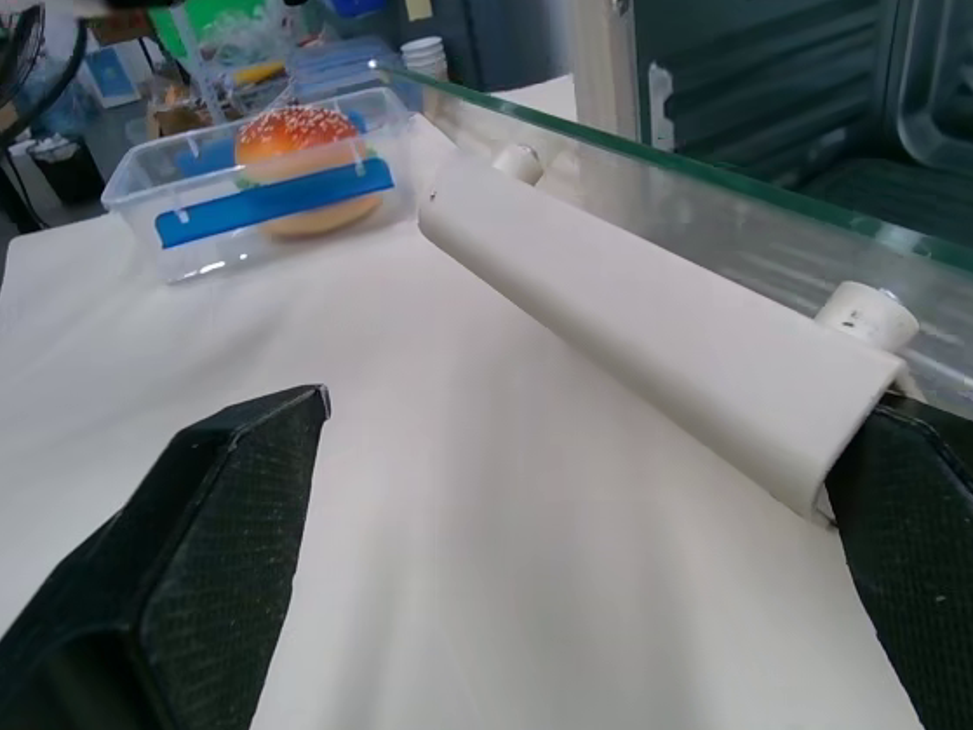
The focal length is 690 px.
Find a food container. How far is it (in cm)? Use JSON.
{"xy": [204, 213], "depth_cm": 42.9}
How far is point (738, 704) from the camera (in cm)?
17.9
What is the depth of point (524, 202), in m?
0.146
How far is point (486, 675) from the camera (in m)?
0.198
